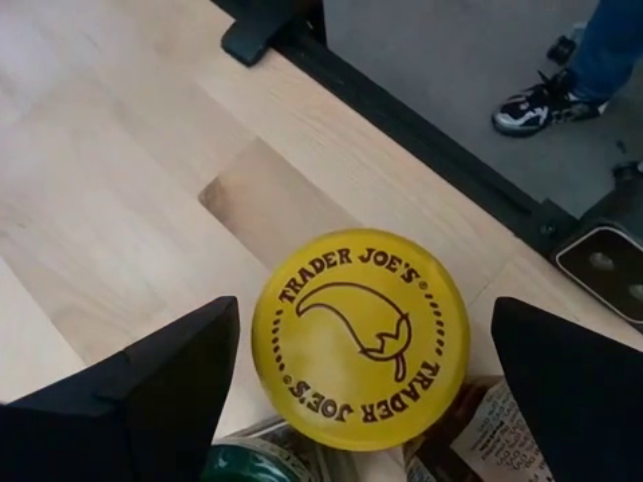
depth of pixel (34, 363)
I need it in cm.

~21.3 centimeters

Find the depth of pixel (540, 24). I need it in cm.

~115.0 centimeters

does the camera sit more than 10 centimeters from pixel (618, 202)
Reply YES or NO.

YES

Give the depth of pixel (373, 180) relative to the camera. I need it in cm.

~21.9 centimeters

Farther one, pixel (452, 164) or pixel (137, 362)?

pixel (452, 164)

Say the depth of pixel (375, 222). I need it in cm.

~21.2 centimeters

